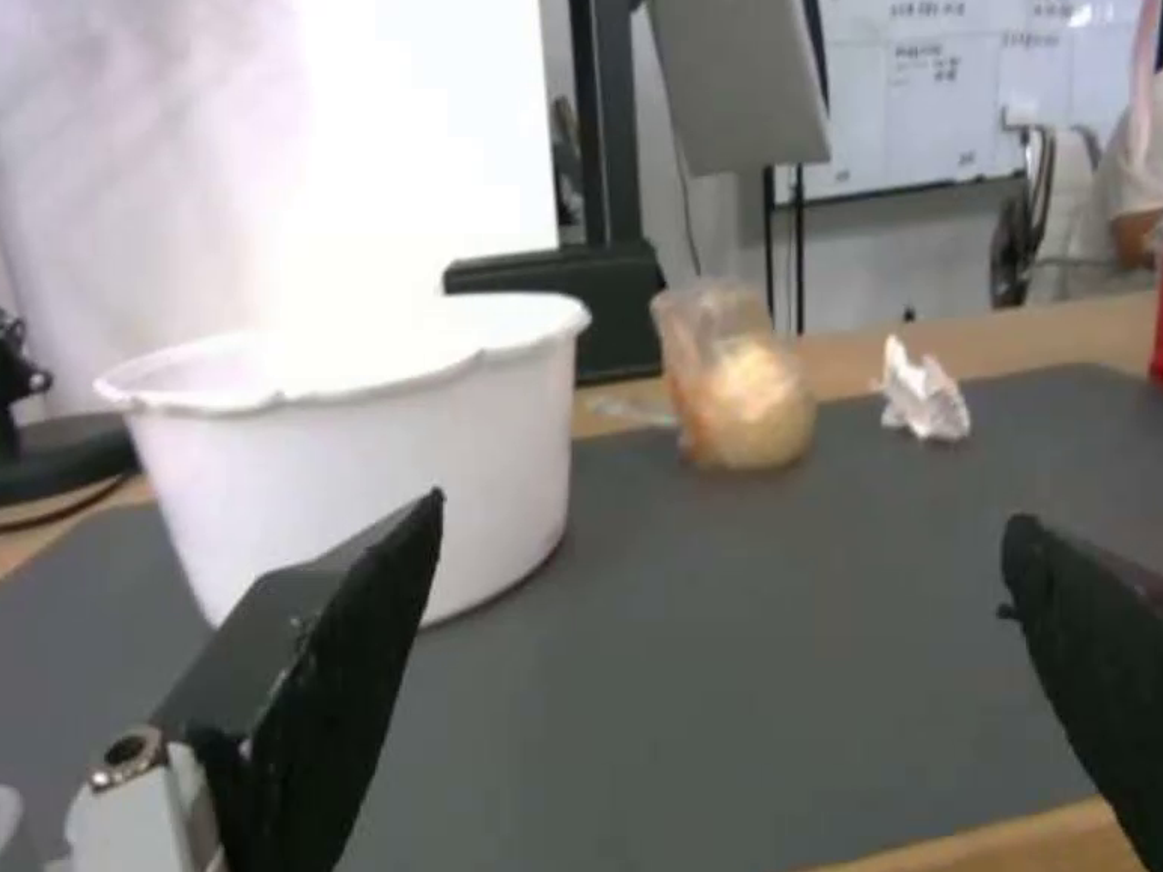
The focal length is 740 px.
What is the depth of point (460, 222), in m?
0.794
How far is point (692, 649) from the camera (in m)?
0.302
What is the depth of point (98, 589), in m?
0.397
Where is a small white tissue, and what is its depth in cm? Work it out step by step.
Pixel: (922, 396)
Endpoints: (881, 386), (958, 391)
Span in the image = sqrt((958 - 881)^2 + (391 - 386)^2) = 77 px
Physical span: about 5.0 cm
Distance from the camera = focal length * physical span / span in the image = 740 * 5.0 / 77 = 48.1 cm
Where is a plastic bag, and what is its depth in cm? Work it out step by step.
Pixel: (741, 396)
Endpoints: (670, 390), (798, 362)
Span in the image = sqrt((798 - 670)^2 + (390 - 362)^2) = 131 px
Physical span: about 8.2 cm
Distance from the camera = focal length * physical span / span in the image = 740 * 8.2 / 131 = 46.3 cm
